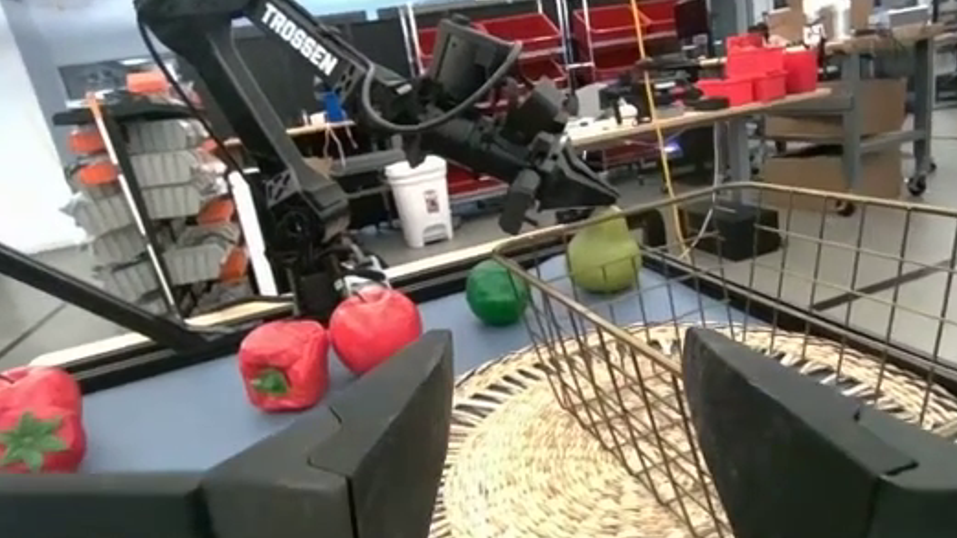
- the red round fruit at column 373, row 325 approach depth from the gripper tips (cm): 35
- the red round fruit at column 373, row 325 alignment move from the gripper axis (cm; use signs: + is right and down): -12, 18
